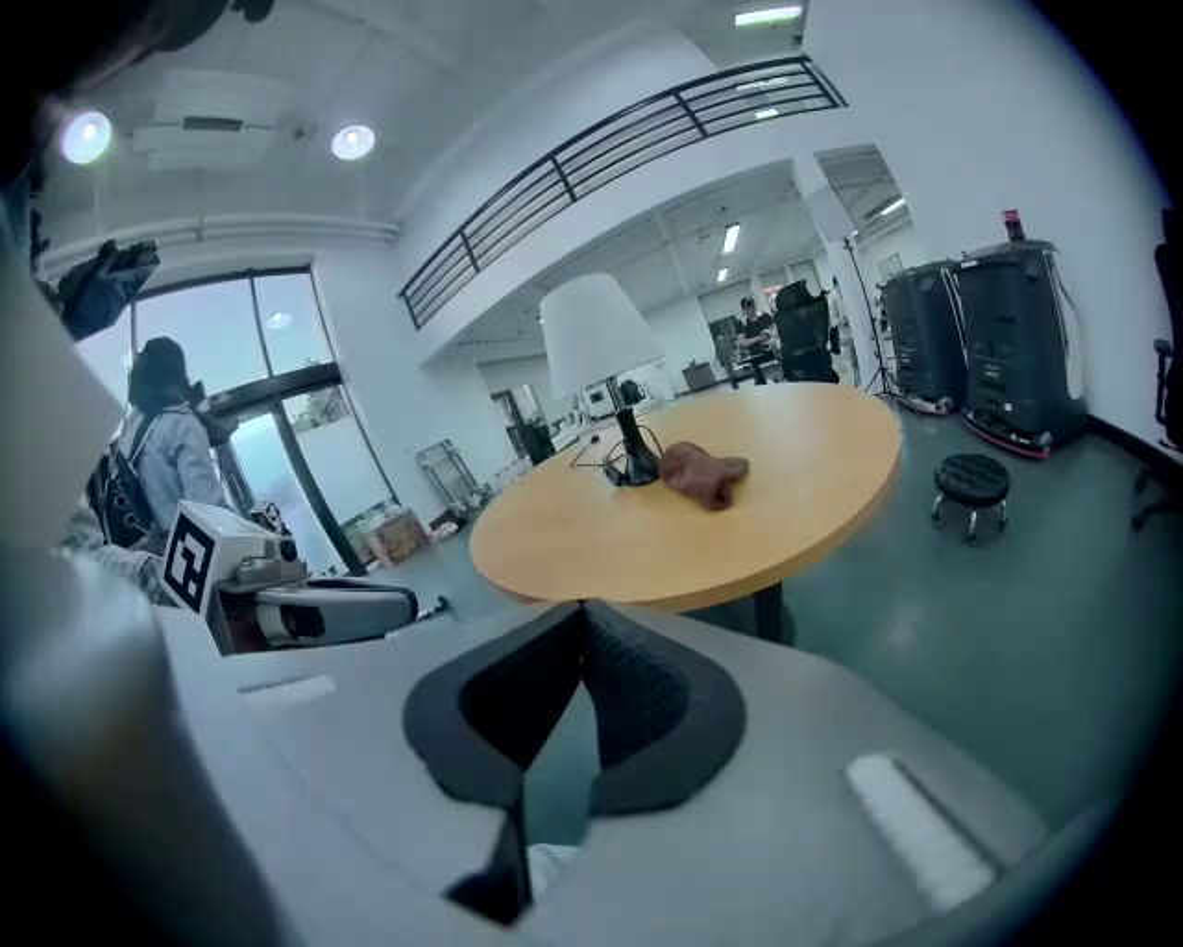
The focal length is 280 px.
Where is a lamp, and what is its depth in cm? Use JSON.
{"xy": [603, 332], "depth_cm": 38.0}
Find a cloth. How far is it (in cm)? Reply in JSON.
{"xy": [703, 470], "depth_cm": 35.6}
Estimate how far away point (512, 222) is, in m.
2.544
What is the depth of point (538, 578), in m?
0.331
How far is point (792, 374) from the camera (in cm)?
166.3
